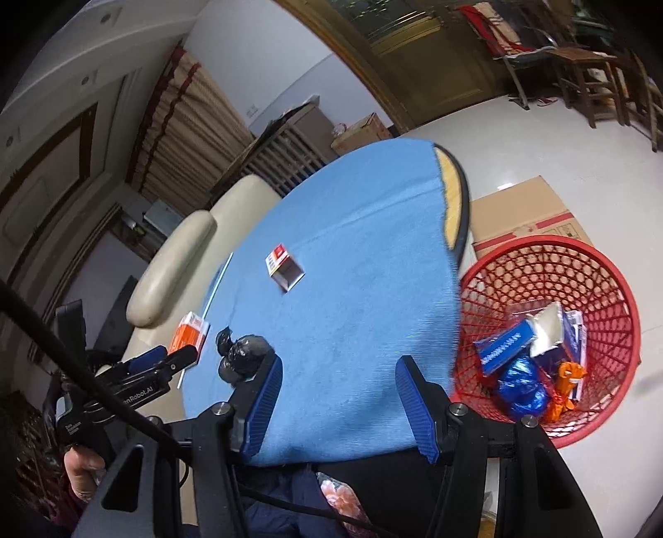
Which of pixel (208, 214) and the flat cardboard box located at (518, 215) is at the front, depth-wise?
The flat cardboard box located at (518, 215)
Do you have the black bag in sight? True or false?
True
